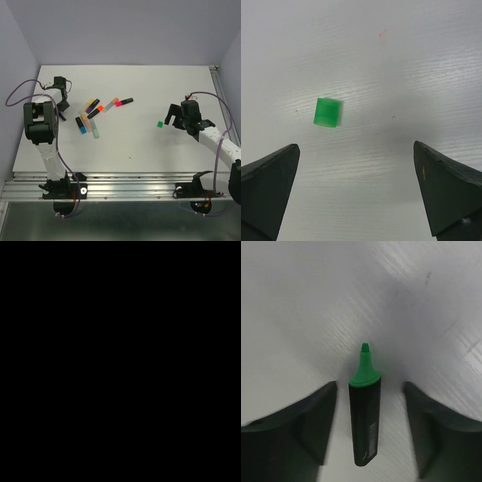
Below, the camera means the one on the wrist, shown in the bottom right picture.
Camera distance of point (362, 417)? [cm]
Roughly 13.7 centimetres from the viewpoint.
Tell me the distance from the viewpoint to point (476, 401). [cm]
13.4 centimetres, roughly.
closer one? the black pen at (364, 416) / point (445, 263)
Point (445, 263) is closer to the camera.
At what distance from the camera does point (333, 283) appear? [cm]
The depth is 13.3 centimetres.
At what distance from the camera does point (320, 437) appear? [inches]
I'd estimate 4.3 inches.
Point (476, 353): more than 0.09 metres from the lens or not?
yes
